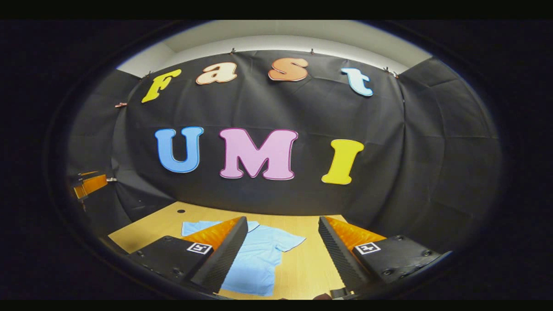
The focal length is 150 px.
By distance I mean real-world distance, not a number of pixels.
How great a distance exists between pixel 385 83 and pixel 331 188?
84.2 centimetres

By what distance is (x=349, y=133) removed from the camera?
2.245 feet

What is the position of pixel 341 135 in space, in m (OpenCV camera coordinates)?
(0.331, -0.118, 0.687)

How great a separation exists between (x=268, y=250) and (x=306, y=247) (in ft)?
0.597

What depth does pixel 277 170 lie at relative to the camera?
28.04 inches

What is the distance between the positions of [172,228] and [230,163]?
0.512 metres

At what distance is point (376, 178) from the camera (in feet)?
2.360

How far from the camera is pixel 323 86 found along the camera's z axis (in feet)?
2.122

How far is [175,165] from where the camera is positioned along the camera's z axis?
26.38 inches

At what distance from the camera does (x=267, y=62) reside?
2.081 feet

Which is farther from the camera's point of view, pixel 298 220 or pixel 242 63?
pixel 298 220

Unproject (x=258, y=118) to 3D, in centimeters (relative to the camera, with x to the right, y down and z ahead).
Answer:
(-8.7, -20.2, 67.3)

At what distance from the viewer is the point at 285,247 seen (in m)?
0.533

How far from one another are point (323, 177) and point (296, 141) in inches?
10.14

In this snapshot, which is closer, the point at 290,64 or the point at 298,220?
the point at 290,64

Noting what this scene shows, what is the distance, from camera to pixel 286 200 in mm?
760

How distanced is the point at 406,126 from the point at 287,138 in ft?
2.544

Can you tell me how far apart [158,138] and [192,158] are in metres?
0.260

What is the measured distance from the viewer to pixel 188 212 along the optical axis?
2.370 ft

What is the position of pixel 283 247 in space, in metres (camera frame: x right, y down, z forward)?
(0.024, 0.465, 0.532)
